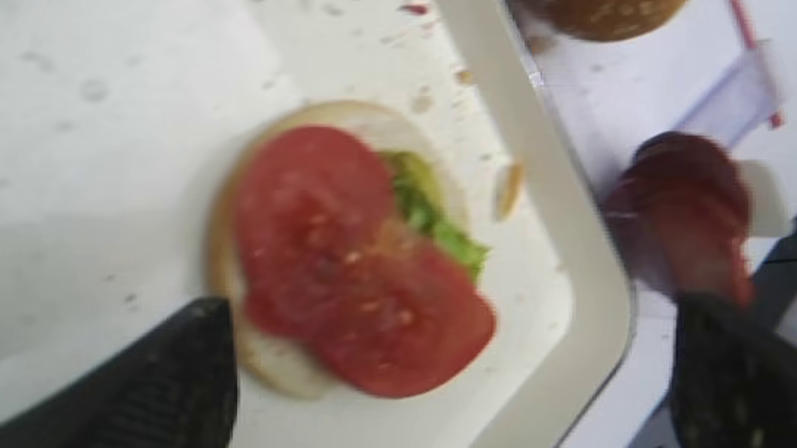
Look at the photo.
(1) Which way is the white tray at (162, 21) from the fingertips, left or right, and how far? (Unit: mm) Digits only. Count right as positive.
Solution: -79
(2) tcp to the white tray at (162, 21) along the approach axis, how far
(Unit: mm) Digits only.
Solution: 99
(3) How far above or below the gripper's pointing line does the white tray at (162, 21) sit in the in-hand camera? (Unit: mm) Digits only. Count up as positive.
Solution: 38
